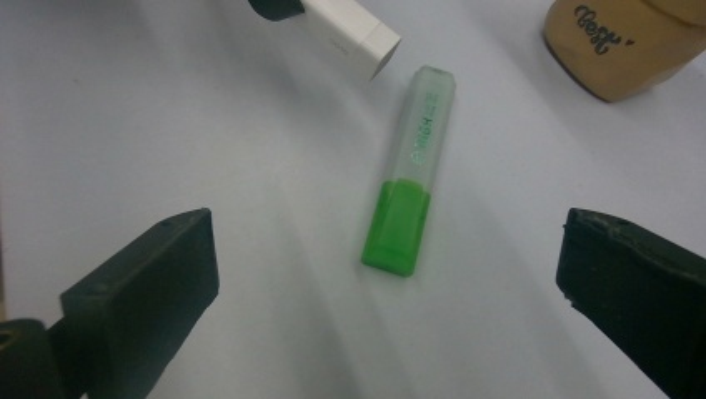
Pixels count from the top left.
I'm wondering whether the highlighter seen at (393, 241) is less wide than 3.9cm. Yes.
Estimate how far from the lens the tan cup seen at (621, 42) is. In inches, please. It's 7.8in away.
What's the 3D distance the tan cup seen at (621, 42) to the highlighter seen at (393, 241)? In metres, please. About 0.172m apart.
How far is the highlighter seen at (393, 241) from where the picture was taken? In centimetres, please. Close to 16.0cm.
